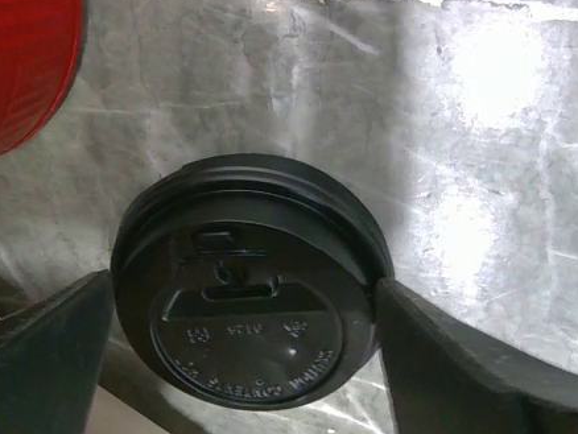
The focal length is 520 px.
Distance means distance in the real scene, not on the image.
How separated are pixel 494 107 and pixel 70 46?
113mm

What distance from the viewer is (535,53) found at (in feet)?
0.438

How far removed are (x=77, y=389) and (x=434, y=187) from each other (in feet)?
0.361

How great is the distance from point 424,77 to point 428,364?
7.4cm

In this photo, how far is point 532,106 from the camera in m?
0.139

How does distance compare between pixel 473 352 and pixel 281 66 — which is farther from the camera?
pixel 281 66

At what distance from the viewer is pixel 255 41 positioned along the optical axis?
0.137m

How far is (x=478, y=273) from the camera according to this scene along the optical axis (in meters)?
0.164

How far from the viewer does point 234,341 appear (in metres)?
0.150

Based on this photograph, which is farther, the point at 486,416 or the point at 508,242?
the point at 508,242

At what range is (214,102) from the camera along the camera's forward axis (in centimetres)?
14.5

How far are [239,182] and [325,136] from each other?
0.096 feet

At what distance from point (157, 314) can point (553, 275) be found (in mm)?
121

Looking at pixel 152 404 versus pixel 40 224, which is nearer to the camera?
pixel 40 224

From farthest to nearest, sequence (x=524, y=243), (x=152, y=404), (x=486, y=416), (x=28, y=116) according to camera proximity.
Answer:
(x=152, y=404) > (x=524, y=243) > (x=28, y=116) > (x=486, y=416)

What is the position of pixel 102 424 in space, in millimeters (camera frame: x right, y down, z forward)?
(-63, 70, 171)

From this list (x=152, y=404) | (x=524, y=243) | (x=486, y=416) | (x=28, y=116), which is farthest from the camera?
(x=152, y=404)

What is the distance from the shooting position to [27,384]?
0.310 ft

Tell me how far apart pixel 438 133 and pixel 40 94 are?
0.348 ft

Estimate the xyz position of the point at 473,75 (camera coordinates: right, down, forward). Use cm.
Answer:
(4.8, -3.7, 13.7)

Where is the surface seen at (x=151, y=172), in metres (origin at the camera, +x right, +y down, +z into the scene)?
(-0.042, -0.014, 0.156)

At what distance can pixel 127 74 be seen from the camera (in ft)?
0.470

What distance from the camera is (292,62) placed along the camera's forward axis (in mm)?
139
